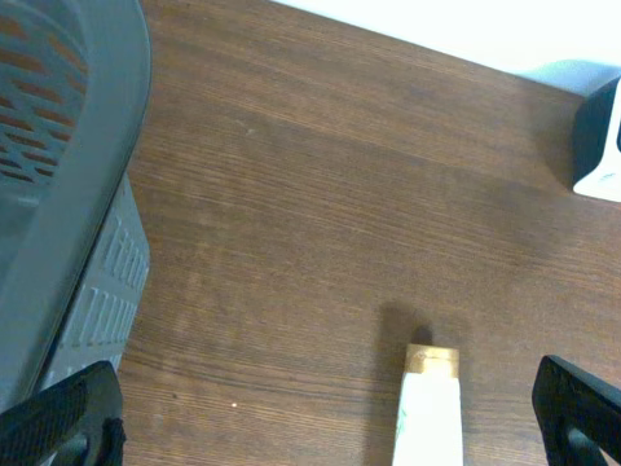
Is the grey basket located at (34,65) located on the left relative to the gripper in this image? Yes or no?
yes
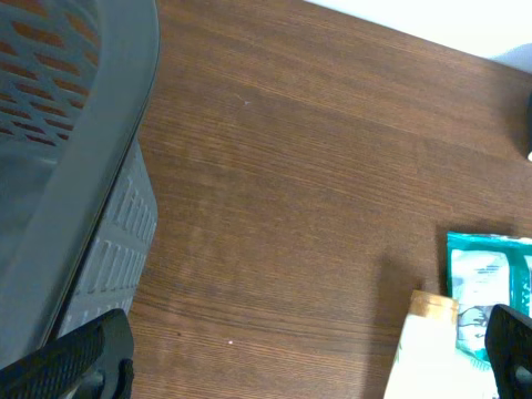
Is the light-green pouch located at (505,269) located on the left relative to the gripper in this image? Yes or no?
no
